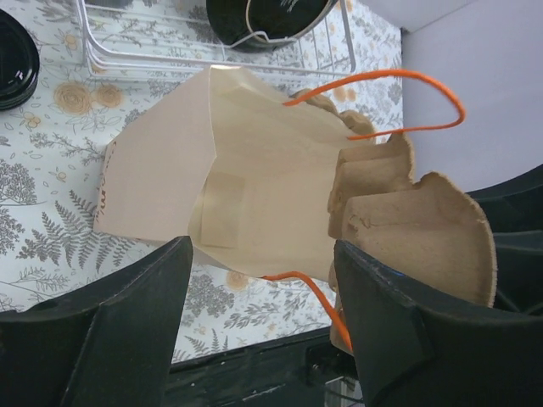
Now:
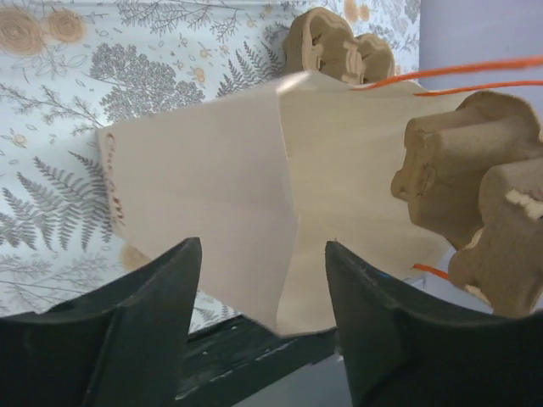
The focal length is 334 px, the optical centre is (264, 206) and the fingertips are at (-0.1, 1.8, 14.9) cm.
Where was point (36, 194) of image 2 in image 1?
[67, 219]
